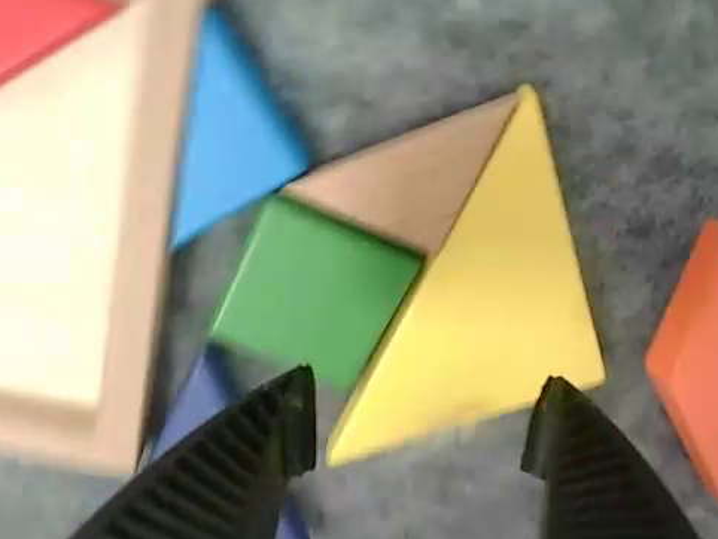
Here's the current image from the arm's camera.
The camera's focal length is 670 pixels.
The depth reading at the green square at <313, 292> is 14.4 centimeters.
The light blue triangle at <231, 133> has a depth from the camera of 13.0 centimeters.
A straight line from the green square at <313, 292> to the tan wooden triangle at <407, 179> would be 3.1 centimeters long.
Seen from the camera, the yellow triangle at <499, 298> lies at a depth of 14.5 centimeters.
